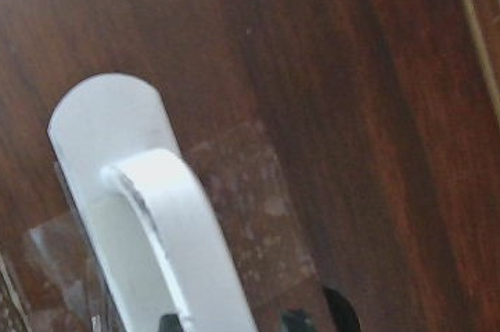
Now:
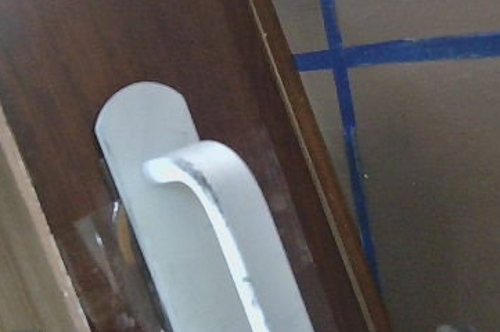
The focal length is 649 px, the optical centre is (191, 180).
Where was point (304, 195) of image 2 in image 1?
[490, 164]
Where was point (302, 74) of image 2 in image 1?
out of view
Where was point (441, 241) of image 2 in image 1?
out of view
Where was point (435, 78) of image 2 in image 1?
out of view
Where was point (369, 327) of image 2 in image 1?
out of view
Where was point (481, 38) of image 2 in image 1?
out of view
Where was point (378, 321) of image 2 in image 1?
out of view
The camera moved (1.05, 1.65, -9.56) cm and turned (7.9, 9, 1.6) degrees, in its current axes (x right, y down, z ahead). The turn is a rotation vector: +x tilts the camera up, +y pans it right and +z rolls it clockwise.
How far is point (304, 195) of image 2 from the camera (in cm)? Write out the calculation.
Match in image 1: (490, 164)
Lens distortion: small
Without the rotation = (490, 164) rotated by (-7.9, -9, -1.6) degrees = (376, 246)
Shift in x = 376 - 304 = 72 px
Pixels from centre = 376 - 191 = 185 px
Depth = (focal length * move right - pixels from centre * move ahead) / shift = (649 * 1.05 - 185 * (-9.56)) / 72 = (681.45 - (-1768.6)) / 72 = 2450.05 / 72 = 34.0 cm
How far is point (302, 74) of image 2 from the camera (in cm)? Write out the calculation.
Match in image 1: out of view, so can't triangulate
Estimated depth ≈ 34.3 cm
